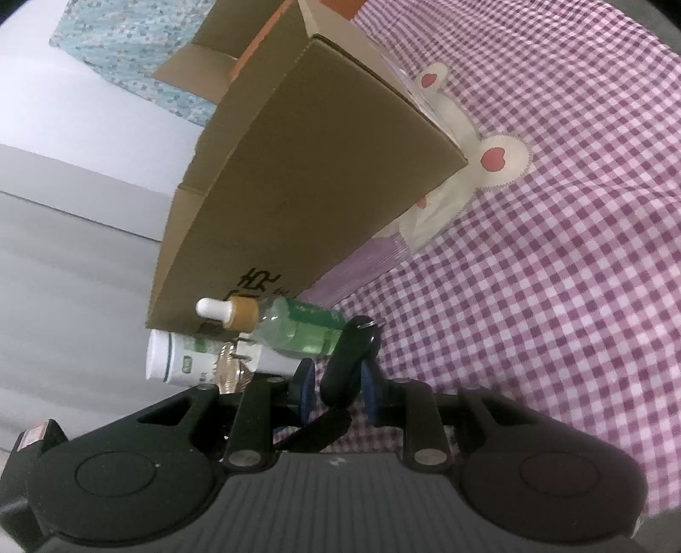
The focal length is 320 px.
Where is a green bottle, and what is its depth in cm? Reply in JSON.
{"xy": [282, 323], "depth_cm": 17.7}
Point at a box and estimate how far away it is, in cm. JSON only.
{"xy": [320, 143], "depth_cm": 13.8}
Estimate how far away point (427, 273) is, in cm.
16.8
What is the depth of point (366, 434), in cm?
16.7
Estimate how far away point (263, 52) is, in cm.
24.7
